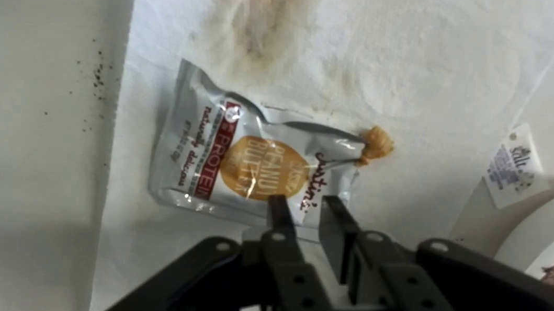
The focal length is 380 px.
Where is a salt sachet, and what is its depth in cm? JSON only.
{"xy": [517, 169], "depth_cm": 19.1}
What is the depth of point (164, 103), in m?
0.184
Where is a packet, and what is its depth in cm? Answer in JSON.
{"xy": [256, 163], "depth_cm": 18.7}
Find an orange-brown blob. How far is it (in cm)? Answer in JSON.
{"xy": [378, 146], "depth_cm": 18.5}
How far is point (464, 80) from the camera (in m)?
0.176
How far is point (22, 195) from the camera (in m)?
0.205
